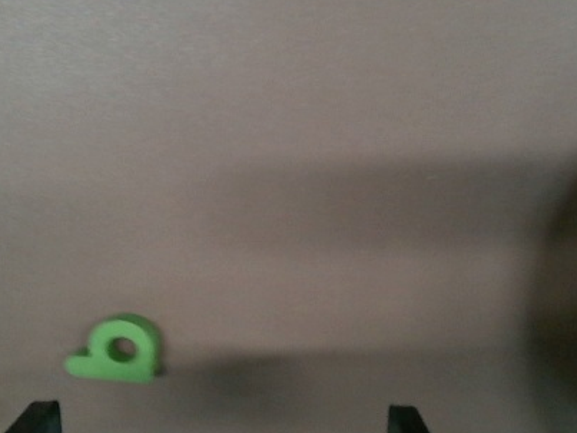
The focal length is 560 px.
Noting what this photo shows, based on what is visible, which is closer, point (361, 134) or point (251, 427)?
point (361, 134)

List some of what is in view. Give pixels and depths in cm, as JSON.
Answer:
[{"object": "olive-green letter", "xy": [120, 350], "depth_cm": 20.4}]

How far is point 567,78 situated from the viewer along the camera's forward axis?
18.2cm

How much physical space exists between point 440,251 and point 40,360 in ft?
0.505

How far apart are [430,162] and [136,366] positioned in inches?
4.98

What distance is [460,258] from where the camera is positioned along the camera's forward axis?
19.5 centimetres

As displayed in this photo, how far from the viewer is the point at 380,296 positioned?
19.9 cm

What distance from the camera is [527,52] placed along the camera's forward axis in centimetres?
18.1

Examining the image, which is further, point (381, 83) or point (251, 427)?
point (251, 427)

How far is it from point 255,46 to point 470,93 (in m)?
0.072

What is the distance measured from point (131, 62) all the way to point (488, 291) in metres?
0.147

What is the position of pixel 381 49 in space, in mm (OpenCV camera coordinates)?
(30, -54, 182)

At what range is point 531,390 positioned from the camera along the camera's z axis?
0.670 ft

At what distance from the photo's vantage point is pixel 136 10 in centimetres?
18.1

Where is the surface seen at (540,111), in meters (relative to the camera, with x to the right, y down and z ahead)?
(0.083, -0.035, 0.184)

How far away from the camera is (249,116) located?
18.7 centimetres

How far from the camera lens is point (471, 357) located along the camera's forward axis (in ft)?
0.664
